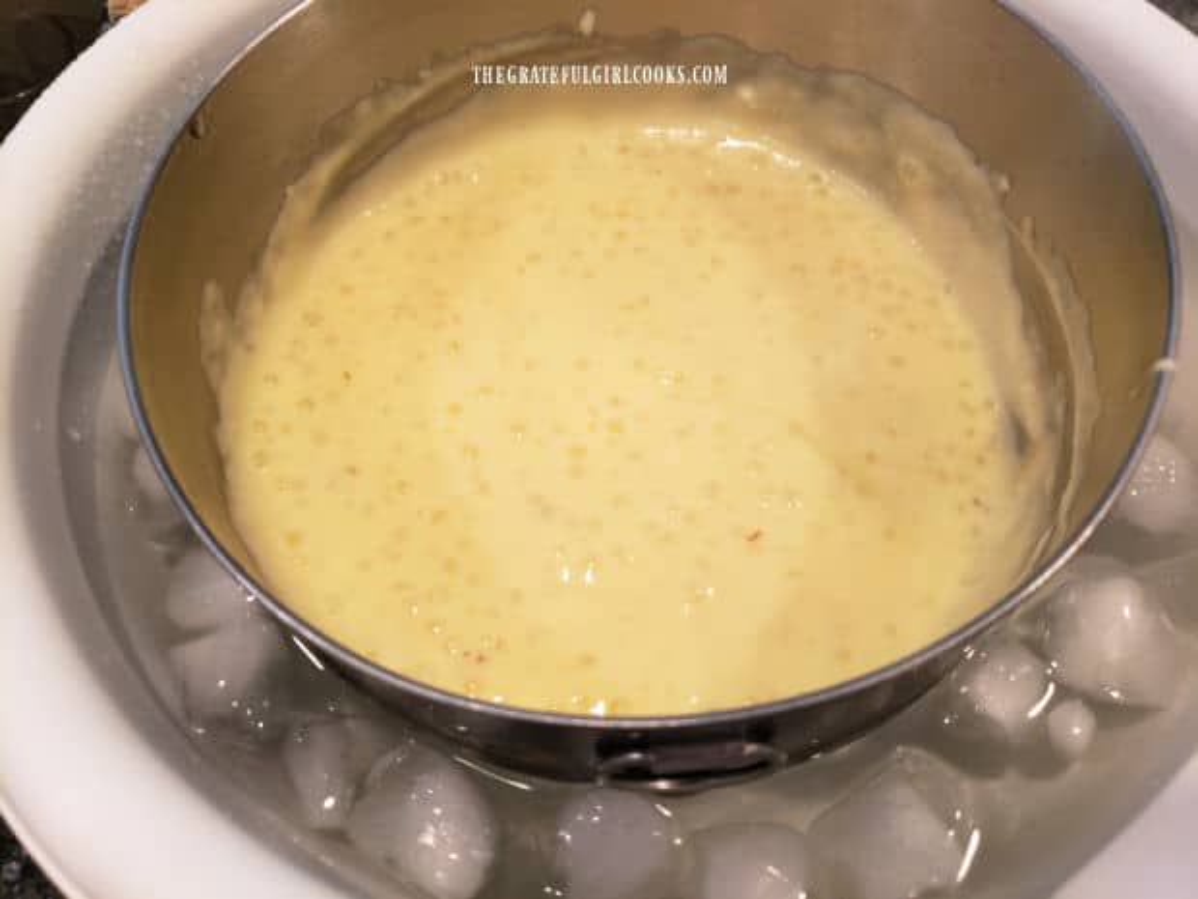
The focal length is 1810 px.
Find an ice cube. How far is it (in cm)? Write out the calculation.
Position in the image: (1113, 642)
Edges: (1054, 596), (1175, 689)
Span in the image = sqrt((1175 - 1054)^2 + (689 - 596)^2) = 153 px
Real span ≈ 3.0 cm
Depth = focal length * real span / span in the image = 1810 * 3.0 / 153 = 35.5 cm
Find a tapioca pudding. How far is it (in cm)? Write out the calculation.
Position in the image: (627, 408)
Edges: (221, 385), (1032, 437)
Span in the image = sqrt((1032 - 221)^2 + (437 - 385)^2) = 813 px
Real span ≈ 17.5 cm
Depth = focal length * real span / span in the image = 1810 * 17.5 / 813 = 39.0 cm
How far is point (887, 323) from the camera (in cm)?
41.2
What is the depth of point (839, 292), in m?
0.416
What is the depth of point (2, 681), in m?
0.321
